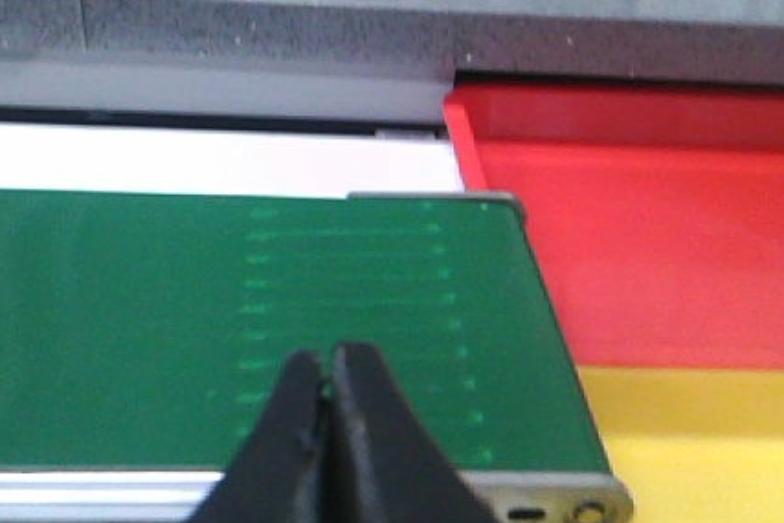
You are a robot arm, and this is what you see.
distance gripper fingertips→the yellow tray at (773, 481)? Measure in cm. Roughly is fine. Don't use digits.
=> Thirty-one centimetres.
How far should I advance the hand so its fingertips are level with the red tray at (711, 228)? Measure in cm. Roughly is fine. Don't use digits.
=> Thirty-seven centimetres.
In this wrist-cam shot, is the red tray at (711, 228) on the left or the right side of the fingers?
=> Right.
